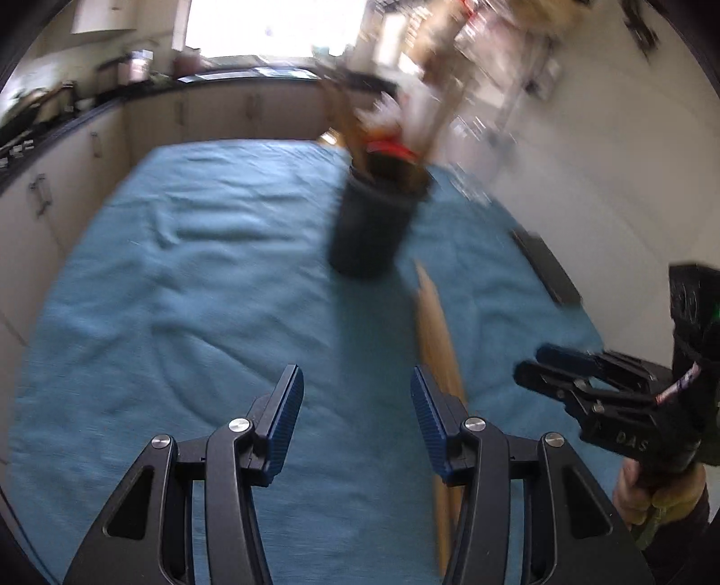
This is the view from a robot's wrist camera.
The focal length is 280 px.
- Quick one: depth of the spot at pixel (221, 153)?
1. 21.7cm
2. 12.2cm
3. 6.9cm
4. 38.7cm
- 4
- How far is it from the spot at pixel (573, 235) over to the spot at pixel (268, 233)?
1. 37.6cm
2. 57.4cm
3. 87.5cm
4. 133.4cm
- 2
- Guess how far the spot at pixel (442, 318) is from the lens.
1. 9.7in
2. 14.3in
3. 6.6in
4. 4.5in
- 1
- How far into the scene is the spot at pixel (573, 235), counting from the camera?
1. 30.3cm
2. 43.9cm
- 2
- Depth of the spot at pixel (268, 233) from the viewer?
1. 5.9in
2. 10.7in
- 2
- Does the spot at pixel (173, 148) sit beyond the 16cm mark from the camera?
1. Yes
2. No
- 1
